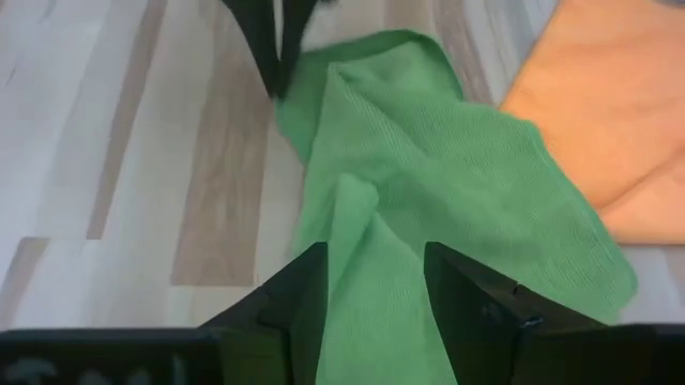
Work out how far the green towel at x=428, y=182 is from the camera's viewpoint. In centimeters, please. 21.7 centimeters.
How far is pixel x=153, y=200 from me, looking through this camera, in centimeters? 21.3 centimeters.
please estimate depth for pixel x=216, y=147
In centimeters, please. 23.2 centimeters.
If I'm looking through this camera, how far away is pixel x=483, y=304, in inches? 2.8 inches.
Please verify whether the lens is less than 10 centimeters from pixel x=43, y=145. No.
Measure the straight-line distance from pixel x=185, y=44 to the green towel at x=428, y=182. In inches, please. 8.2 inches.
